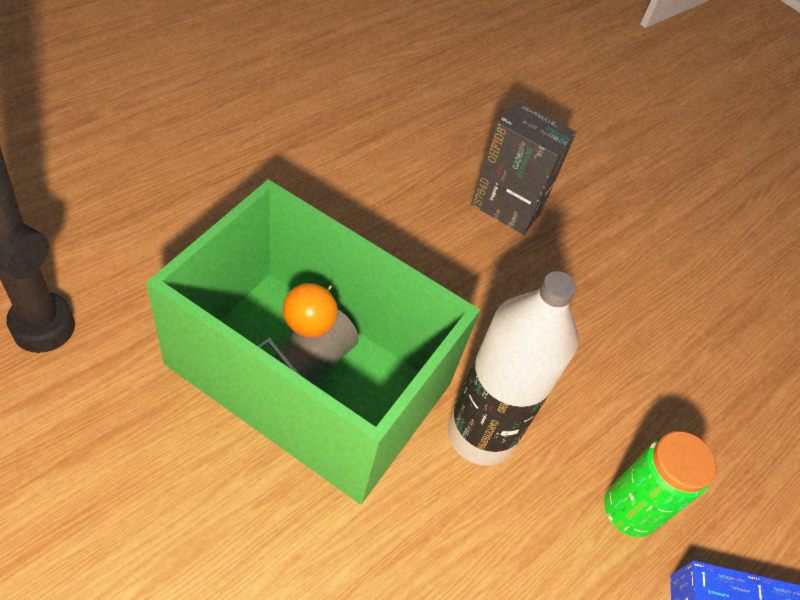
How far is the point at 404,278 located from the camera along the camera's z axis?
858 mm

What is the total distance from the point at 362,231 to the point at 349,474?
403 mm

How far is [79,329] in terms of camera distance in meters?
0.94

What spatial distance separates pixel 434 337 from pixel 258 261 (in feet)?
0.84

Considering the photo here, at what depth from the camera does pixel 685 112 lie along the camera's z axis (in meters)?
1.38

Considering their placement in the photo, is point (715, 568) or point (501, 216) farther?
point (501, 216)

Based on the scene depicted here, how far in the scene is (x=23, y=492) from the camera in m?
0.82

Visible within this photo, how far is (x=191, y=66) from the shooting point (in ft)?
4.12

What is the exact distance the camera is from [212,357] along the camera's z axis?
825 millimetres

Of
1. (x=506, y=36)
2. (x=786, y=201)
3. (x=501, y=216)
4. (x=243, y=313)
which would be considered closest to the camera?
(x=243, y=313)

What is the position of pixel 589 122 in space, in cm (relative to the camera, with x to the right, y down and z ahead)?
(33.2, -31.1, 132.0)

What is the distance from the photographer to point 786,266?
1184mm

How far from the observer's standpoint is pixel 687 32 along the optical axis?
1.53 metres

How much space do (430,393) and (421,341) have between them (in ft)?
0.29

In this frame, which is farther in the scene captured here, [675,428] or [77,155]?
[77,155]

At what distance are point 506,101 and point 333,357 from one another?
0.64 metres

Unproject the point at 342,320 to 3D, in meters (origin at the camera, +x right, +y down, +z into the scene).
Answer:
(-0.070, 0.025, 0.916)
